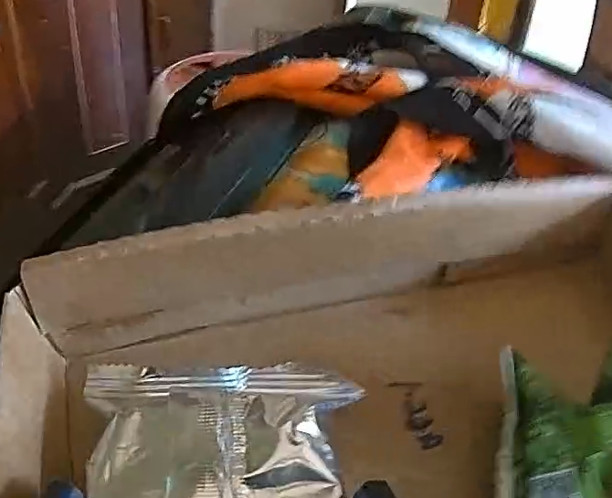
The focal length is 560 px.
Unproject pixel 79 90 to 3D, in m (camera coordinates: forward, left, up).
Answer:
(1.164, 0.491, 0.375)

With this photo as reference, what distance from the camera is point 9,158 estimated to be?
1.01 m

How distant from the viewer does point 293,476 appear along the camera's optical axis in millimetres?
112

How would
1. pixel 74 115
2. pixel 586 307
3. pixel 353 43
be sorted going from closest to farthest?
pixel 586 307 → pixel 353 43 → pixel 74 115

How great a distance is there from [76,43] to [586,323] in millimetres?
1176

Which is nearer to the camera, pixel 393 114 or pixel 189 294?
pixel 189 294

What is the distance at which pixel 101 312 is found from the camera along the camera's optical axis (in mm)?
155

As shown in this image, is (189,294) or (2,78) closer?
(189,294)

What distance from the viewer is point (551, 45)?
1.29 metres

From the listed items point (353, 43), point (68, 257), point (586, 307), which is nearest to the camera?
point (68, 257)

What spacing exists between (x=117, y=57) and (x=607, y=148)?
1160 millimetres

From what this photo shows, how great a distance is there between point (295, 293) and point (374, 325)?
27mm

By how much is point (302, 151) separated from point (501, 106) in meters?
0.10

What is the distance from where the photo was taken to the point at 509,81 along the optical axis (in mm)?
291

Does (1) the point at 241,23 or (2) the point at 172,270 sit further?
(1) the point at 241,23

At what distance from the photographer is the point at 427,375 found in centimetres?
16.6

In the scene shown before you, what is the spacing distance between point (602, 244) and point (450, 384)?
0.09 meters

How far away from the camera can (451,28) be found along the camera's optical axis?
45.5 cm

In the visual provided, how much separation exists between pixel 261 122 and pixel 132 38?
1.06m

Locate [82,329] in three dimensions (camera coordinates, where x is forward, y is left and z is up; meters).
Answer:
(0.154, 0.065, -0.023)

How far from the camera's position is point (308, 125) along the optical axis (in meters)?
0.30

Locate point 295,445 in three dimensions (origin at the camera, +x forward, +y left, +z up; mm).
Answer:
(118, 2, -43)

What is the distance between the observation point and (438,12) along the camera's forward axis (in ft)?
4.25
